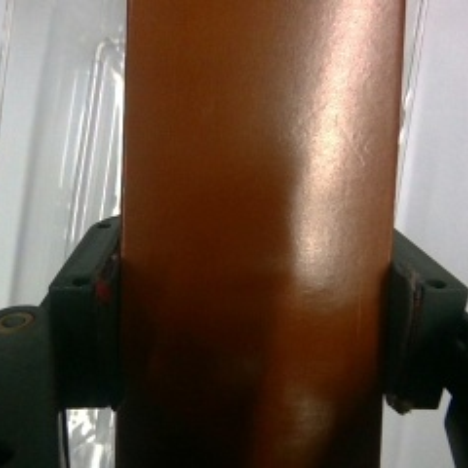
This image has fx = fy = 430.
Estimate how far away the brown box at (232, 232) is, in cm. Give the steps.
Physical span ≈ 5.2 cm
Edge pixels: (124, 230), (391, 237)
Span in pixels = √((391 - 124)² + (237 - 230)²) = 267 px
Distance from the camera = focal length · physical span / span in pixels = 430 · 5.2 / 267 = 8.4 cm
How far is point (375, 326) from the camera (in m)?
0.080
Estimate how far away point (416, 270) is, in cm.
7.9
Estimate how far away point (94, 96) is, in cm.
24.5
